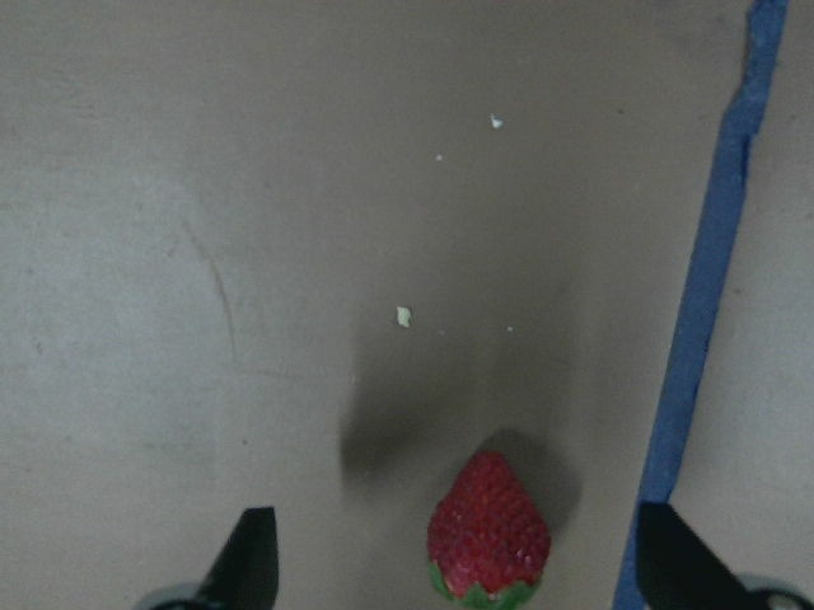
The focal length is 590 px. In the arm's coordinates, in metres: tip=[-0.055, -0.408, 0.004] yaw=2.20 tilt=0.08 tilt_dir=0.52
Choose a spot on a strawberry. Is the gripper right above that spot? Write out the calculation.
Strawberry: pixel (487, 534)
Spot straight below the gripper: (454, 521)
Offset right in the picture ≈ 0.008 m
Offset up in the picture ≈ 0.004 m
Picture right, in the arm's axes = (cos(yaw), sin(yaw)) = (cos(2.20), sin(2.20)) = (-0.589, 0.808)
Picture up, in the arm's axes = (-sin(yaw), cos(yaw)) = (-0.808, -0.589)
Move = offset right · picture right + offset up · picture up = 0.008 · (-0.589, 0.808) + 0.004 · (-0.808, -0.589) = (-0.008, 0.004) m
Goal = tip + move = (-0.055, -0.408) + (-0.008, 0.004) = (-0.063, -0.404) m
Distance to move = √((-0.008)² + 0.004²) = 0.009 m
Lined up (within 0.02 m)? 0.009 < 0.02, so yes
